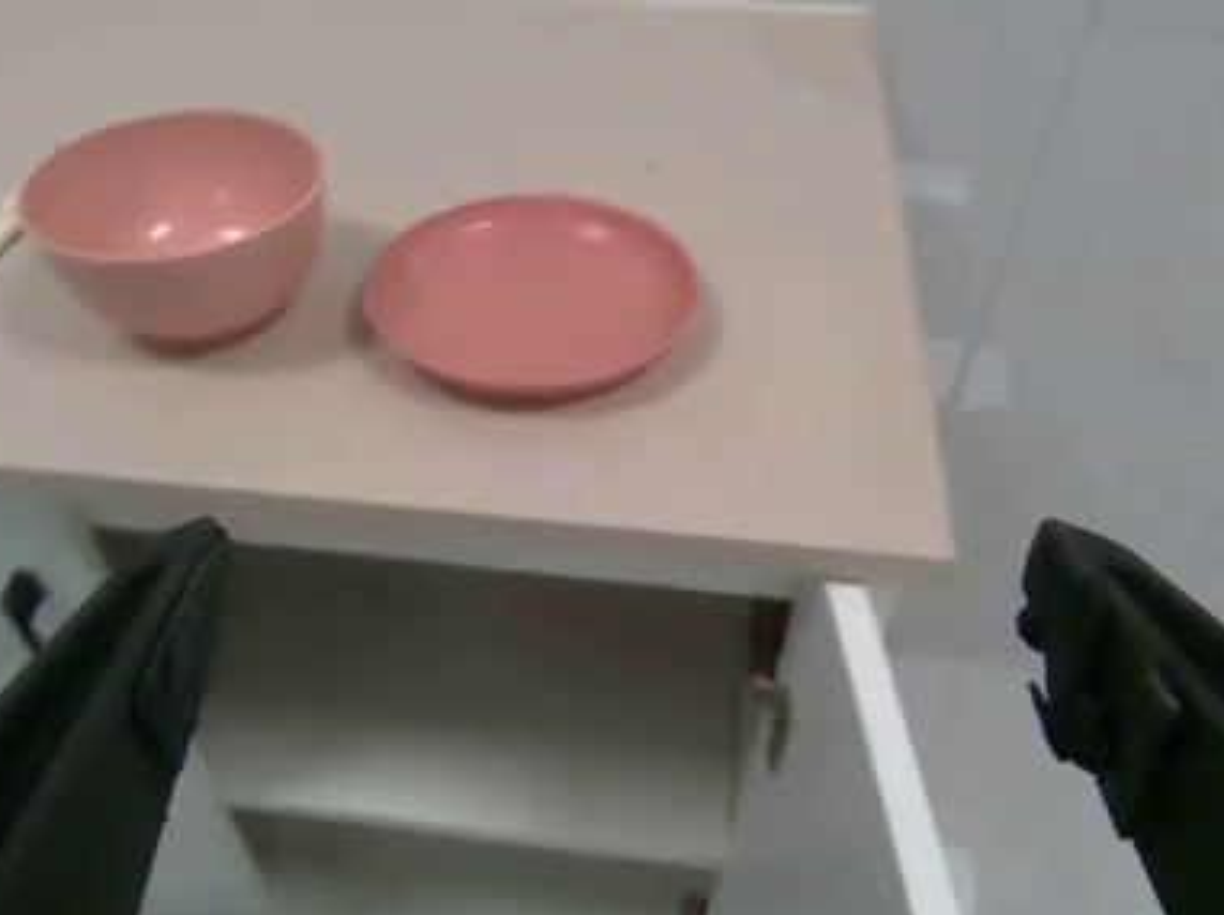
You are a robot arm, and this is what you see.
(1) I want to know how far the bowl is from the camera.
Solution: 0.55 m, roughly.
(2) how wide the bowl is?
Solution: I'd say 0.14 m.
